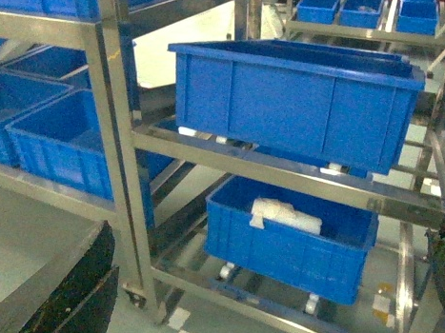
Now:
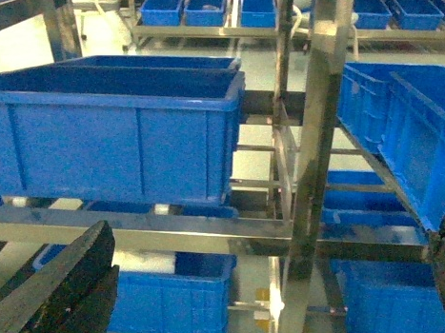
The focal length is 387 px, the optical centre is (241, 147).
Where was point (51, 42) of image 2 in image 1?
[236, 24]
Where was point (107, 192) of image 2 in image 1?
[292, 145]
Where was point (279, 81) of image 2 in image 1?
[444, 84]
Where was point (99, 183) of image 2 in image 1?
[288, 135]
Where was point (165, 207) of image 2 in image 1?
[338, 166]
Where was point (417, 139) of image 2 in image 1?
out of view
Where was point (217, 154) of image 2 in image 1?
[397, 128]
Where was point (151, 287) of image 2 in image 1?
[297, 241]
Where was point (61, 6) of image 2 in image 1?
out of view
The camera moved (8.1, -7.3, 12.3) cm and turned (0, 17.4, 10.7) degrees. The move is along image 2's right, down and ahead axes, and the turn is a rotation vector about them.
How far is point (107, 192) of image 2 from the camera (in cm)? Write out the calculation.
In image 1: (292, 145)
Lens distortion: small
Corrected for the turn = (292, 145) rotated by (0, -17.4, -10.7) degrees = (173, 147)
Shift in x = 173 − 107 = 66 px
Pixels from centre = 173 − 241 = -68 px
Depth = (focal length × move right − pixels from centre × move ahead) ÷ shift = (387 × 8.1 − (-68) × 12.3) ÷ 66 = (3134.7 − (-836.4)) ÷ 66 = 3971.1 ÷ 66 = 60.2 cm
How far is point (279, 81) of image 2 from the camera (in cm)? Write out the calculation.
In image 1: (444, 84)
Lens distortion: small
Corrected for the turn = (444, 84) rotated by (0, -17.4, -10.7) degrees = (299, 67)
Shift in x = 299 − 279 = 20 px
Pixels from centre = 299 − 241 = 58 px
Depth = (focal length × move right − pixels from centre × move ahead) ÷ shift = (387 × 8.1 − 58 × 12.3) ÷ 20 = (3134.7 − 713.4) ÷ 20 = 2421.3 ÷ 20 = 121.1 cm
